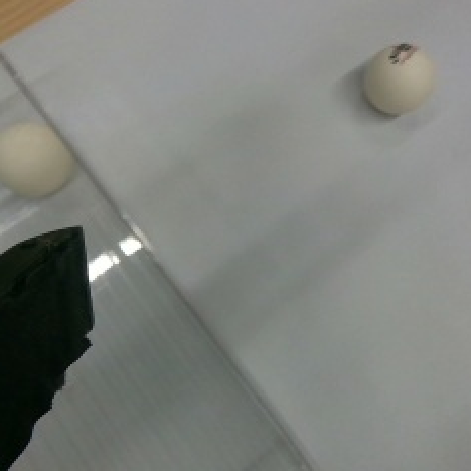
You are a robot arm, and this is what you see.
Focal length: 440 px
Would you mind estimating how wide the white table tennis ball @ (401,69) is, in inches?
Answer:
1.5
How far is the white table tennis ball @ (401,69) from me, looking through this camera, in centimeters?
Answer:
24.2
